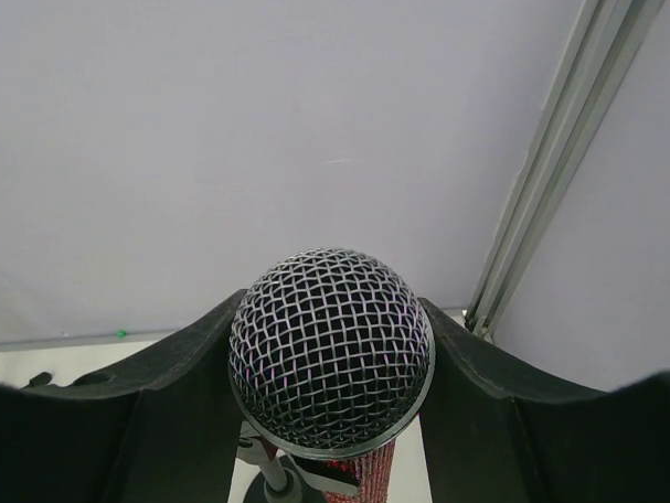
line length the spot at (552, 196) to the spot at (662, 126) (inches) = 4.6
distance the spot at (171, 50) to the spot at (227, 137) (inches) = 2.9
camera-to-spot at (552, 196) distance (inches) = 14.5
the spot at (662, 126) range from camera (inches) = 10.1
